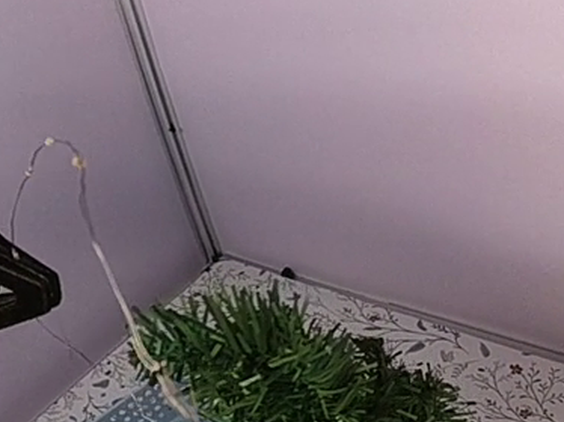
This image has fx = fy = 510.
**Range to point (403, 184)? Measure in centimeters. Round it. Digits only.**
68

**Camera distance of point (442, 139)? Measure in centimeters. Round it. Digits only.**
61

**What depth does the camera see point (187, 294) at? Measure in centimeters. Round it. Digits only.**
95

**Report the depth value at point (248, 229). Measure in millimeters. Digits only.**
967

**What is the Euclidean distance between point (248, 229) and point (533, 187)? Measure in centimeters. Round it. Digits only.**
55

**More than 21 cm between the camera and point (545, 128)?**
yep

